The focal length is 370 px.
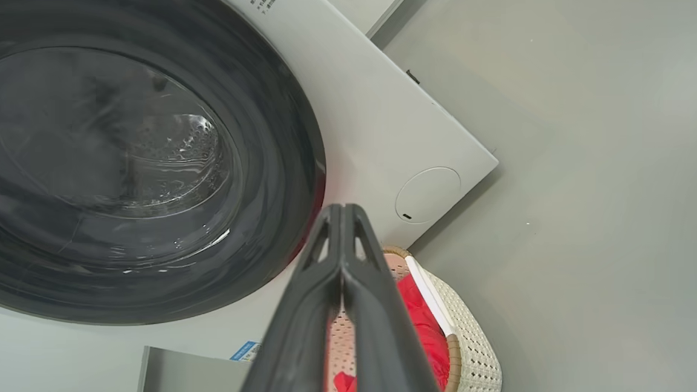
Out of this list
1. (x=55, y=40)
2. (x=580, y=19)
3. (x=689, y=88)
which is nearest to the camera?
(x=55, y=40)

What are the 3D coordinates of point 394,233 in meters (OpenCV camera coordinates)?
(0.073, 0.060, 0.581)

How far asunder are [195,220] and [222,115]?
0.166m

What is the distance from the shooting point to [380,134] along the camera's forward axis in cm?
48.0

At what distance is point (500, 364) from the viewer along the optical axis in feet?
1.504

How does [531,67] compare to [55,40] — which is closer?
[55,40]

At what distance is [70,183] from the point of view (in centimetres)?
46.7

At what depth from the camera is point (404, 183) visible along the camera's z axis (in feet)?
1.750

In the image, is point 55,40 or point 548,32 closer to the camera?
point 55,40

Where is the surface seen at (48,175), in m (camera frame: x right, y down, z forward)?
(-0.367, -0.025, 0.448)

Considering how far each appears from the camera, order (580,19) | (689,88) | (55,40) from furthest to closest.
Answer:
(580,19)
(689,88)
(55,40)

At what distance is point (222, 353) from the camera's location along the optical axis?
643mm

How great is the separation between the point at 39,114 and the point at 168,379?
1012mm

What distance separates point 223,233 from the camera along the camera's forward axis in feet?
1.621

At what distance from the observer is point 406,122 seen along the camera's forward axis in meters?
0.482

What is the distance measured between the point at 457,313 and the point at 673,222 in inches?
10.39

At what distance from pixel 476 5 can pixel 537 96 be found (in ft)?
1.281

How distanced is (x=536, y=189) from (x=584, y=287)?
0.542 ft

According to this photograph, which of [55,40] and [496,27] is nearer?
[55,40]

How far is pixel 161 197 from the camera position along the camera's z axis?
50.6 centimetres

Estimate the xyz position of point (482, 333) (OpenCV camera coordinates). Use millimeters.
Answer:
(170, 176, 456)

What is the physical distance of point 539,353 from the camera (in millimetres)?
432

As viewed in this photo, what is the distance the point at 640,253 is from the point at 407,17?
93.6 cm
